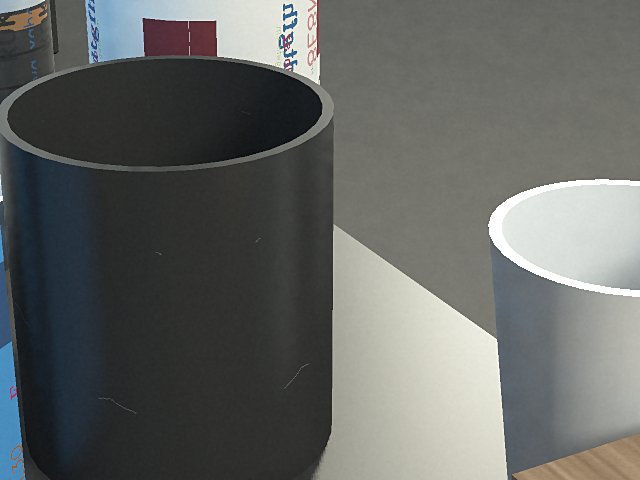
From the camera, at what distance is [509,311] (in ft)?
1.12

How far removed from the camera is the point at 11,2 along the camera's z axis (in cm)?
54.9

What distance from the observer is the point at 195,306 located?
36.2cm

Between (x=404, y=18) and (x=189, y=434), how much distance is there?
258.9 centimetres

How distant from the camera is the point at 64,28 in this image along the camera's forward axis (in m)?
2.85

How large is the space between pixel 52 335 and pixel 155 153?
3.10 inches

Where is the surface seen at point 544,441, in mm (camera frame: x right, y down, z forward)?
(53, 48, 349)

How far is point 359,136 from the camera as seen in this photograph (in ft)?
7.64

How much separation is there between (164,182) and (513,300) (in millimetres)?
86

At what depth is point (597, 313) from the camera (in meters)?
0.32

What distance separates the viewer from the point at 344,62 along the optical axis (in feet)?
8.74

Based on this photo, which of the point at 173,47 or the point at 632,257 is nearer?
the point at 632,257

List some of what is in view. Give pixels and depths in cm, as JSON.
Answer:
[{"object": "mug", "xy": [171, 268], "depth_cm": 35.6}]

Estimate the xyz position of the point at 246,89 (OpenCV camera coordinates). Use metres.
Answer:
(-0.021, -0.043, 0.421)

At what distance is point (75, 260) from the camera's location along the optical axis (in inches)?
14.18

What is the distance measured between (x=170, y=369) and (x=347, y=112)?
2075 mm

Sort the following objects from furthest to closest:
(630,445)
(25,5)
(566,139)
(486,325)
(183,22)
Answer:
(566,139) → (486,325) → (25,5) → (183,22) → (630,445)
